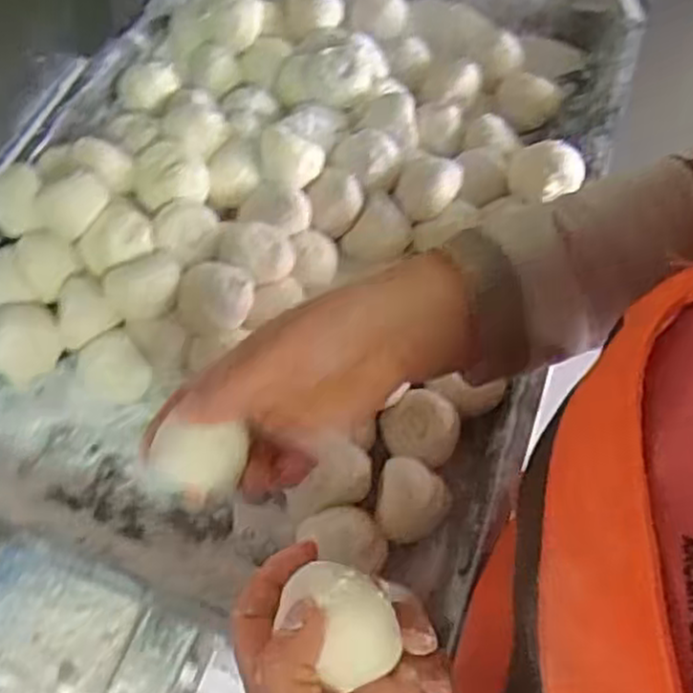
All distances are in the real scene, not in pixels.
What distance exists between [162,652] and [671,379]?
30.9 centimetres

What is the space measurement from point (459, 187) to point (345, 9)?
228mm

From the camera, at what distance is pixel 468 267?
38.1 cm

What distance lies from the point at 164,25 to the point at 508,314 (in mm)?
448

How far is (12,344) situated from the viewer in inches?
19.27

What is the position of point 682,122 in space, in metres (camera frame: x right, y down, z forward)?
(0.511, -0.340, 1.287)

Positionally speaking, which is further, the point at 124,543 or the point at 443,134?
the point at 443,134

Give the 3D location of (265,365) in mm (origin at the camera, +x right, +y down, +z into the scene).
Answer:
(-39, 10, 356)

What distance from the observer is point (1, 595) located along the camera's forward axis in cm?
43.2

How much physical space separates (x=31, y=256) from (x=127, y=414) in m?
0.12

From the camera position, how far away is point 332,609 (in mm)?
269

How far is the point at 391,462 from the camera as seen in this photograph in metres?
0.47

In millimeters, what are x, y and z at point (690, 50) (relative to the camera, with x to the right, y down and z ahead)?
(504, -436, 1253)

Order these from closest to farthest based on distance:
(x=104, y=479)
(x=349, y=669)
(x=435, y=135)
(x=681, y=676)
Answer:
(x=681, y=676)
(x=349, y=669)
(x=104, y=479)
(x=435, y=135)

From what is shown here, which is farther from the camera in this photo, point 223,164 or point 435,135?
point 435,135

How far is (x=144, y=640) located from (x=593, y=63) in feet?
2.00

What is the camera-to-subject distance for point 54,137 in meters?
0.56

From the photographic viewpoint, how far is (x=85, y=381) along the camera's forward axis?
49.2 centimetres

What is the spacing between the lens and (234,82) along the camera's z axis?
2.134 ft

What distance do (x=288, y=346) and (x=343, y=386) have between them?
3.6cm

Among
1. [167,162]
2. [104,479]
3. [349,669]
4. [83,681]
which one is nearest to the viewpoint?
[349,669]

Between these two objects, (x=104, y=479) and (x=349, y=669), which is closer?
(x=349, y=669)

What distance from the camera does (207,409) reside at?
35.8 centimetres
